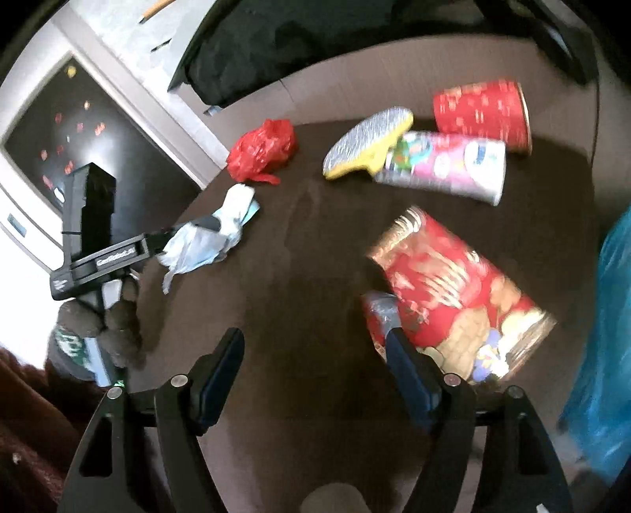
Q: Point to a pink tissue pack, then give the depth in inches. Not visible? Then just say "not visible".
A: (445, 167), 5.7in
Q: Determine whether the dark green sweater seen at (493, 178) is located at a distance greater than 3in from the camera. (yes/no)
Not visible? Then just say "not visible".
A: not visible
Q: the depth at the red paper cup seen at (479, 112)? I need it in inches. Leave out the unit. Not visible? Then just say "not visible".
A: 5.0
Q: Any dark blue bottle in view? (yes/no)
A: no
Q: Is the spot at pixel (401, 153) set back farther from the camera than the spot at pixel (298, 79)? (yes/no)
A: no
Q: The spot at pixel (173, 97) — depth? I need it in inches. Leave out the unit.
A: 21.9
